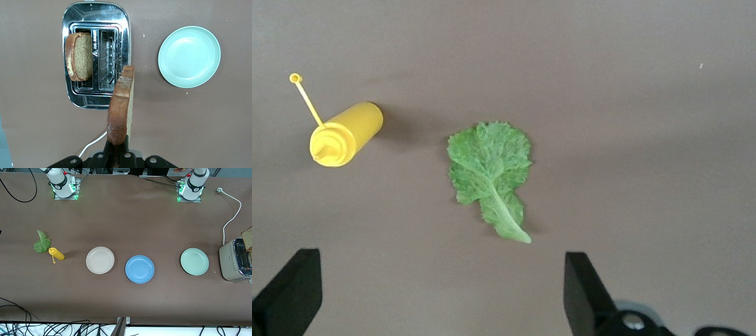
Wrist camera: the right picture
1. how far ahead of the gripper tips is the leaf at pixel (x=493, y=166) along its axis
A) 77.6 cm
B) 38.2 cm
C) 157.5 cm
B
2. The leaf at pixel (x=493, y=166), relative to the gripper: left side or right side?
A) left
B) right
B
